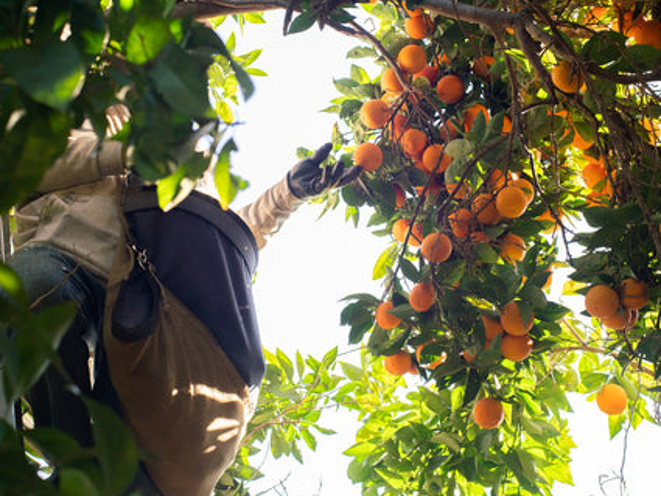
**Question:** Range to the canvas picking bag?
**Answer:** Around 2.16 m.

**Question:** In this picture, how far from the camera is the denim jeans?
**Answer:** Around 2.25 m.

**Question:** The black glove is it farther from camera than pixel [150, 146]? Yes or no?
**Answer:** Yes.

